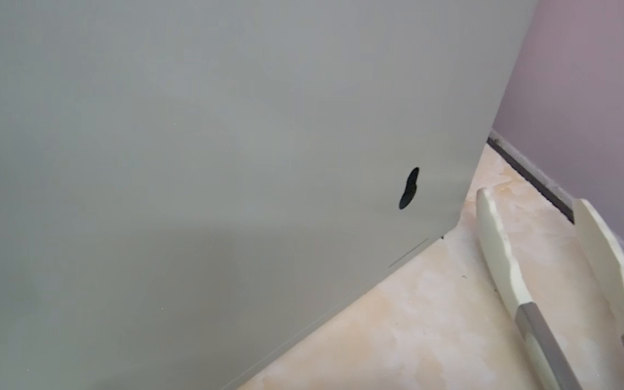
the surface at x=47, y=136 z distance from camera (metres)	0.07
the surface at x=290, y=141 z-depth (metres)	0.13
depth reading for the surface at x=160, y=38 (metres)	0.08
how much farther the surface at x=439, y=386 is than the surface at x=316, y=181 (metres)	0.05
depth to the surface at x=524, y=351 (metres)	0.21
